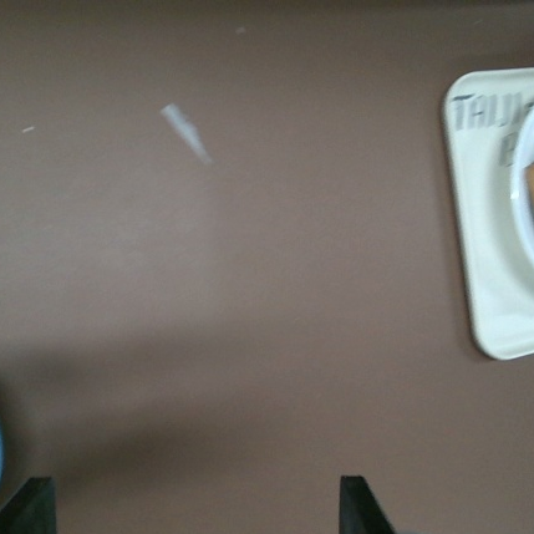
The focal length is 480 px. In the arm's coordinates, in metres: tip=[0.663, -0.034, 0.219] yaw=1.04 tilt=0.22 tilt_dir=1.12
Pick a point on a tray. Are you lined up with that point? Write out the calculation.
Tray: at (522, 318)
Spot straight below the gripper: (155, 367)
Offset right in the image ≈ 0.349 m
Offset up in the image ≈ 0.023 m
Image right, in the arm's axes = (cos(yaw), sin(yaw)) = (cos(1.04), sin(1.04)) = (0.506, 0.862)
Image up, in the arm's axes = (-sin(yaw), cos(yaw)) = (-0.862, 0.506)
Move = offset right * image right + offset up * image up = 0.349 * (0.506, 0.862) + 0.023 * (-0.862, 0.506) = (0.157, 0.312) m
Target = tip + move = (0.663, -0.034) + (0.157, 0.312) = (0.820, 0.278) m
Distance to move = sqrt(0.157^2 + 0.312^2) = 0.349 m
Lined up (within 0.02 m)? 0.349 >= 0.02, so no
